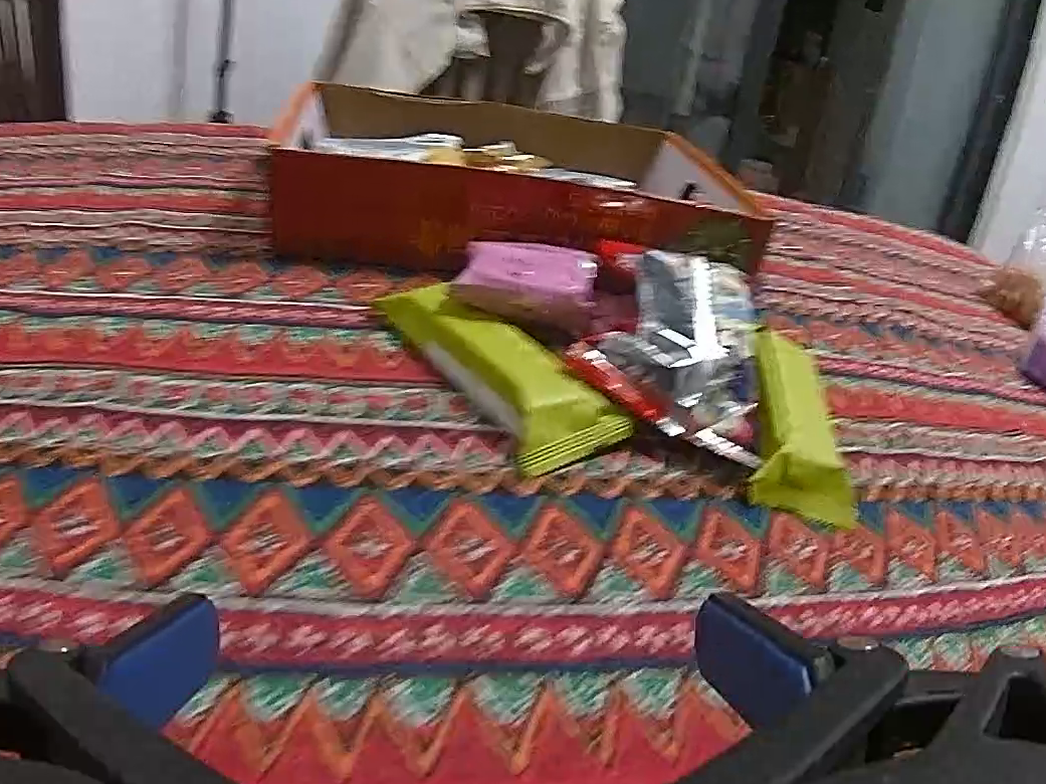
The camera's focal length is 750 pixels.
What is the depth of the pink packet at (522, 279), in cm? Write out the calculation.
True size ~ 6.5 cm
Edges: (468, 266), (593, 296)
Size in the image = sqrt((593 - 468)**2 + (296 - 266)**2) = 129 px
Depth = focal length * true size / size in the image = 750 * 6.5 / 129 = 37.8 cm
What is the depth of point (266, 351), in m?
0.359
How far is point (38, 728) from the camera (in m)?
0.072
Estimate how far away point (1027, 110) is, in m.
2.058
